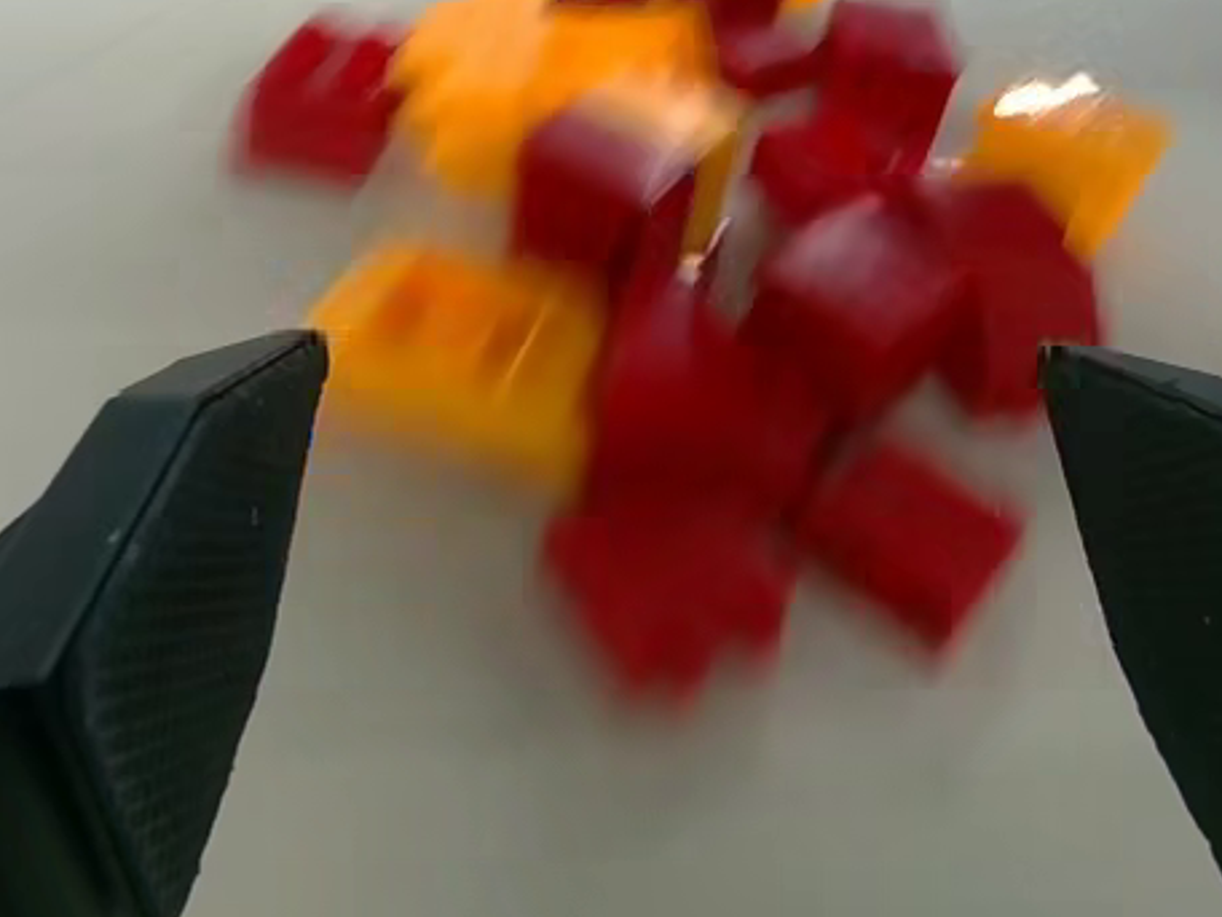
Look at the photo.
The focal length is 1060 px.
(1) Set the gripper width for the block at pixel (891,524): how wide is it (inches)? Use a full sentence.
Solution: The span of the block at pixel (891,524) from edge to edge is 1.2 in.
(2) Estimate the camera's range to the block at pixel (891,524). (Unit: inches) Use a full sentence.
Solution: The camera is separated from the block at pixel (891,524) by 7.0 in.
